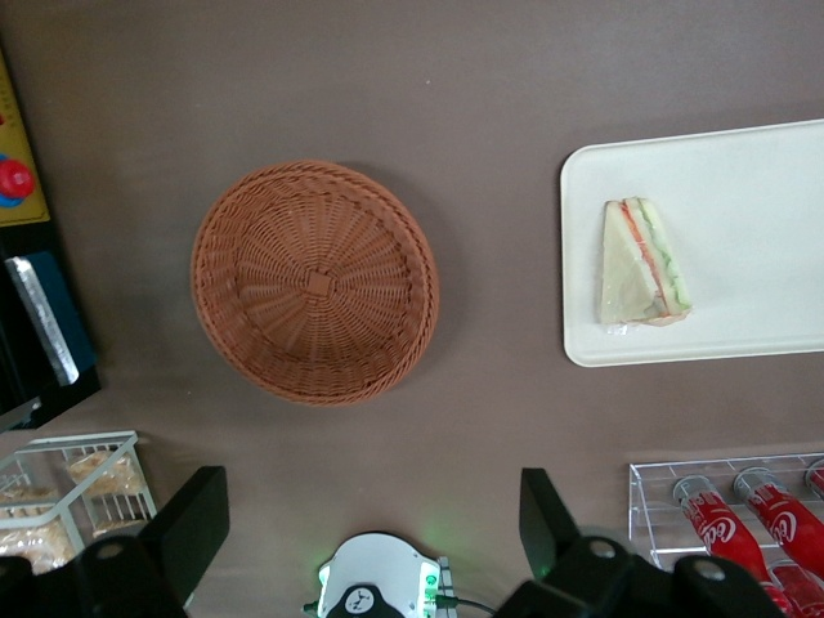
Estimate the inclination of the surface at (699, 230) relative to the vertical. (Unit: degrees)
Roughly 90 degrees
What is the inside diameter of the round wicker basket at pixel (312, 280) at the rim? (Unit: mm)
Roughly 274 mm
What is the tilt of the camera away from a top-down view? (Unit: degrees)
Roughly 19 degrees
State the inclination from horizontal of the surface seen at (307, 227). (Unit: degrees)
Roughly 1 degree
